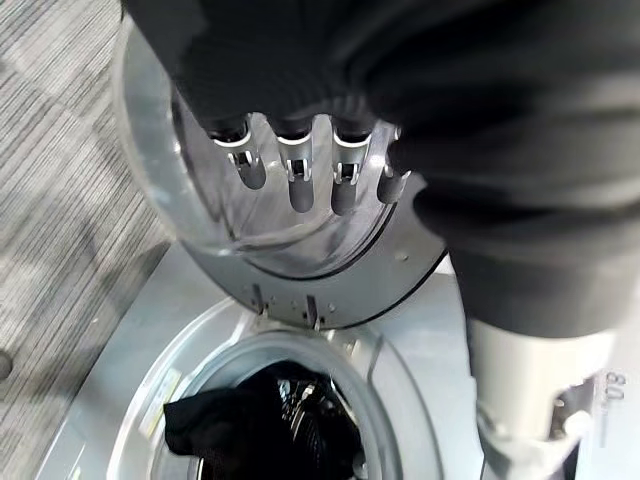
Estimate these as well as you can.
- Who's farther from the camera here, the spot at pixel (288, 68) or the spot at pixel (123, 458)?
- The spot at pixel (123, 458).
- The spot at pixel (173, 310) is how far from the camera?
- 529 millimeters.
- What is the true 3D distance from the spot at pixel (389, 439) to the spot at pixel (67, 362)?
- 557 millimeters.
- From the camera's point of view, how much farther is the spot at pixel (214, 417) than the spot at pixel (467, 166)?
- 377 millimeters.
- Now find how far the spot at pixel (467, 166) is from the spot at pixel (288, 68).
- 43 millimeters.
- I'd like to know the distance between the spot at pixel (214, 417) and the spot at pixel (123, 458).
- 144 millimeters.
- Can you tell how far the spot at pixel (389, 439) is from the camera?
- 310 millimeters.
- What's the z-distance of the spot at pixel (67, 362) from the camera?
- 540 millimeters.
